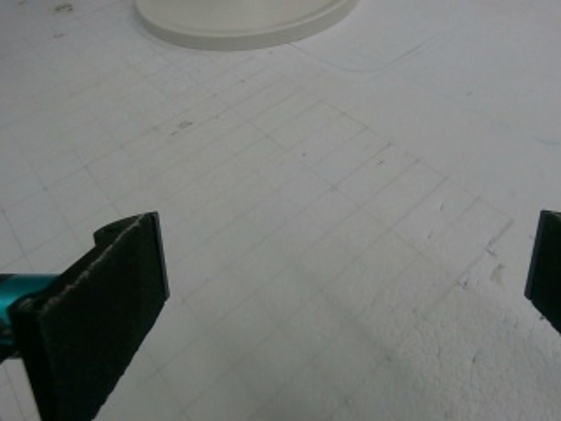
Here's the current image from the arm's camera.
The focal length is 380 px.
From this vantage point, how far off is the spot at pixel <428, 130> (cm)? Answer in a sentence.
The camera sees the spot at pixel <428, 130> at a depth of 22.4 centimeters.
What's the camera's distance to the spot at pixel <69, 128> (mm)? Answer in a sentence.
From the viewpoint of this photo, the spot at pixel <69, 128> is 263 millimeters away.
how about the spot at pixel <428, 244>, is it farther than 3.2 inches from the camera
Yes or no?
yes
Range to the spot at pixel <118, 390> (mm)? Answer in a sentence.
The estimated depth of the spot at pixel <118, 390> from the camera is 154 millimeters.
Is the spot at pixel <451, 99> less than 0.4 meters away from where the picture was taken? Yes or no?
yes
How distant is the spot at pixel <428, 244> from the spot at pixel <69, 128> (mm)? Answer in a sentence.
Between the spot at pixel <69, 128> and the spot at pixel <428, 244>, the distance is 239 millimeters.
